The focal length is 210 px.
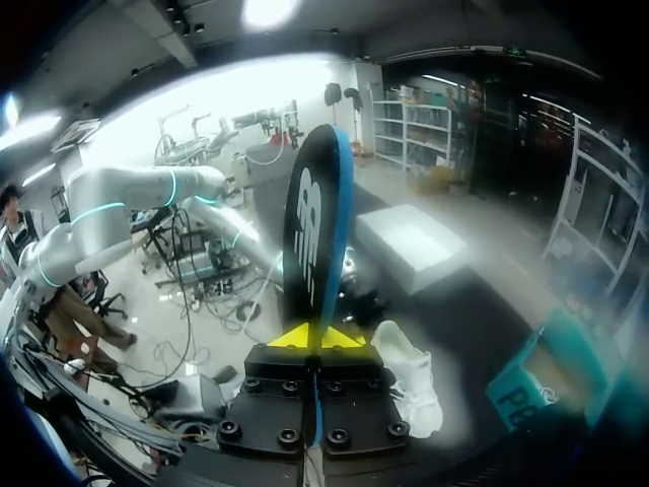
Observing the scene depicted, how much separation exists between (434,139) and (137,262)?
5176 millimetres

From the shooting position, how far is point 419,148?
3554 mm

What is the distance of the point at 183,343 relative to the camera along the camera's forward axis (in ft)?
4.30

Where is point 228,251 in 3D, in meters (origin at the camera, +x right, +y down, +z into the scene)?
(-0.915, 0.053, 2.066)

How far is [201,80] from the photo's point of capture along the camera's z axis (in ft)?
9.05

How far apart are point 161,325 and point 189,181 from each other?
169.0 centimetres

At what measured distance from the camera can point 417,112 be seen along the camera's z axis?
303.4 cm

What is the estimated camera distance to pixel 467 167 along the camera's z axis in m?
2.81

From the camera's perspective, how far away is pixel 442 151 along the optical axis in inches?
114.48

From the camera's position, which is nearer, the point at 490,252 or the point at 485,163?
the point at 490,252

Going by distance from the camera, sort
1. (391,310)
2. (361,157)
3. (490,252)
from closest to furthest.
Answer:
(391,310)
(490,252)
(361,157)

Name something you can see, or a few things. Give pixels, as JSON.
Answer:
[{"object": "shoe", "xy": [406, 376]}, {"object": "insole", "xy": [315, 224]}]

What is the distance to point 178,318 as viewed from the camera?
151.9cm

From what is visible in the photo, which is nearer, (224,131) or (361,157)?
(224,131)

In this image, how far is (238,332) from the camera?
4.648 feet

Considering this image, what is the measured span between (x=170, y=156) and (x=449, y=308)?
1.95 m

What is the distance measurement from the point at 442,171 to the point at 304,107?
119.46 inches

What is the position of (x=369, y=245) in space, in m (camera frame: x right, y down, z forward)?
(0.196, -0.004, 0.803)
